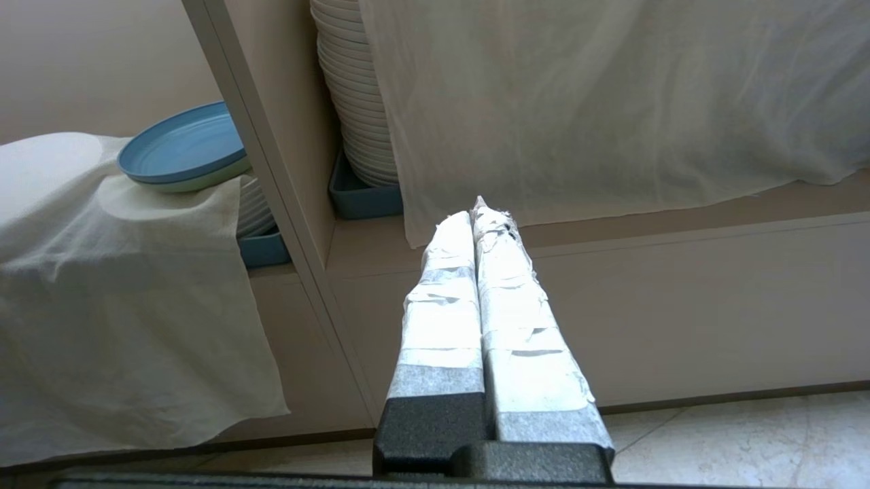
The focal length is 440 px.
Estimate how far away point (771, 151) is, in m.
0.482
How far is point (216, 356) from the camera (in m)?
0.537
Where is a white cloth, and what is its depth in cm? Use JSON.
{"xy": [137, 362], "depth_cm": 52.3}
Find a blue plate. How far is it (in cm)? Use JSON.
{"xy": [188, 145], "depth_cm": 56.4}
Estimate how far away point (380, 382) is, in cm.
60.9
